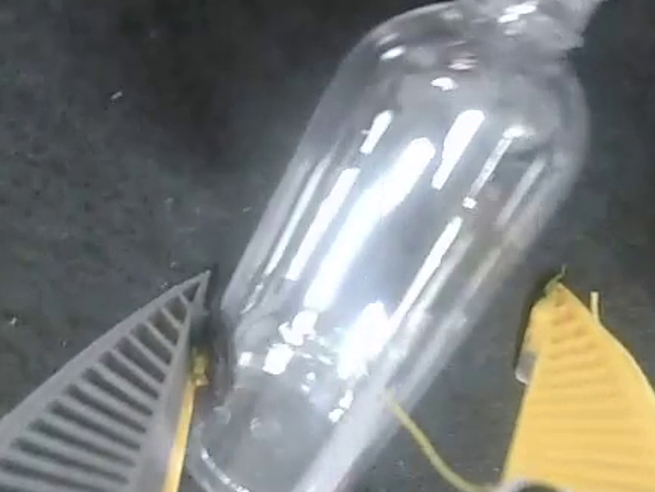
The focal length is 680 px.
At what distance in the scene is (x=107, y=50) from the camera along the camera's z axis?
137mm

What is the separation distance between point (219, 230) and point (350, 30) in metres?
0.05

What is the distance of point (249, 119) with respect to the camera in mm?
142

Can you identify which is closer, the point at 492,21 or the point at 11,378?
the point at 492,21

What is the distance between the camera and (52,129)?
14.4 centimetres

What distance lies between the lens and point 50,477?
83mm

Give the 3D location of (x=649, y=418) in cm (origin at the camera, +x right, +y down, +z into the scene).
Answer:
(4.3, 2.3, 9.6)

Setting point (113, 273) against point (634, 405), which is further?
point (113, 273)

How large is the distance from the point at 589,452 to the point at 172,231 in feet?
0.32

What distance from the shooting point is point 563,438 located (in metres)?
0.09

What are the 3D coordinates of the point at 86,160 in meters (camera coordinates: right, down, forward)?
(-0.053, -0.019, 0.147)

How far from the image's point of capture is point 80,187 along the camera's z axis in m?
0.15

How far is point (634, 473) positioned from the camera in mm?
87

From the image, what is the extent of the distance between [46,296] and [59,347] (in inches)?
0.55

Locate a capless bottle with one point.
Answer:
(415, 209)

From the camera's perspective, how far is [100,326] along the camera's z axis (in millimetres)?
163

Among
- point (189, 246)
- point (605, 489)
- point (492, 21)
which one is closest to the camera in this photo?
point (605, 489)
